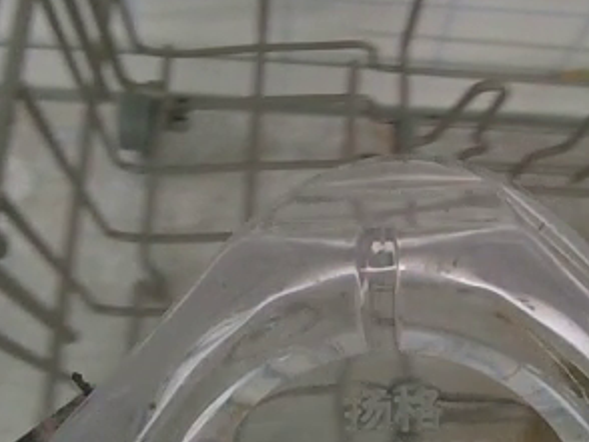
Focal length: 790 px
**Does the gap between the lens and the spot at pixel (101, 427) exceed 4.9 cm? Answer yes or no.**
Yes

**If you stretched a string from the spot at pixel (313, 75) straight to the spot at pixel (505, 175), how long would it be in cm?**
Roughly 10.5 cm

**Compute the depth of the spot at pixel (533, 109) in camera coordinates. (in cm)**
Roughly 38.2 cm

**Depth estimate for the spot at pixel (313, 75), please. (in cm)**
Roughly 37.8 cm

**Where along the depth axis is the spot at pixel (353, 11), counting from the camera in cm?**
Roughly 36.6 cm

